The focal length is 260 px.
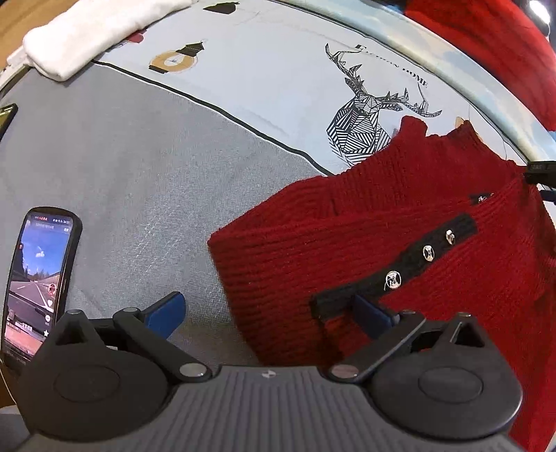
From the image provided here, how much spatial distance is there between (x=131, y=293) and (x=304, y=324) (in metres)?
0.124

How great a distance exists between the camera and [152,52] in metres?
0.258

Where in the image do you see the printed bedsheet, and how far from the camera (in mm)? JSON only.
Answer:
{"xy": [243, 80], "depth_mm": 249}

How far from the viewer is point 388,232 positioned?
0.168 meters

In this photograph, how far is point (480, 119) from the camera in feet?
0.997

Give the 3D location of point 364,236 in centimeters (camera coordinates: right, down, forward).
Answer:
(6.2, 0.3, 16.6)

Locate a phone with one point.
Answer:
(37, 278)

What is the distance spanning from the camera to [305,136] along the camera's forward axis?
22.9 centimetres

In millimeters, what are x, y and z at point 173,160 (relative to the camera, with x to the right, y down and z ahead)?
(-84, -62, 206)

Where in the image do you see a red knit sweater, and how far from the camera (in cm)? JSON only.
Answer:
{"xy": [400, 236], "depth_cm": 16.8}

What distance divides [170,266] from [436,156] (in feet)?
0.876

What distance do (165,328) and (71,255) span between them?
0.429 ft

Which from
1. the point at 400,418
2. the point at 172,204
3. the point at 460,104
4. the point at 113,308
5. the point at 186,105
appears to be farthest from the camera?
the point at 460,104

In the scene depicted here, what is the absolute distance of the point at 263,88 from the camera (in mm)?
246

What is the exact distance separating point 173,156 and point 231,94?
3.69 inches

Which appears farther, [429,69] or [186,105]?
[429,69]

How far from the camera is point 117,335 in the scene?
0.083 m

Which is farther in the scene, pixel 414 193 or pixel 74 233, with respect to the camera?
pixel 414 193

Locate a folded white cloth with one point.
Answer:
(89,30)

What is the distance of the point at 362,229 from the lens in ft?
0.547

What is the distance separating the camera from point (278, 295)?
156 millimetres

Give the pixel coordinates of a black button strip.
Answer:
(427,250)
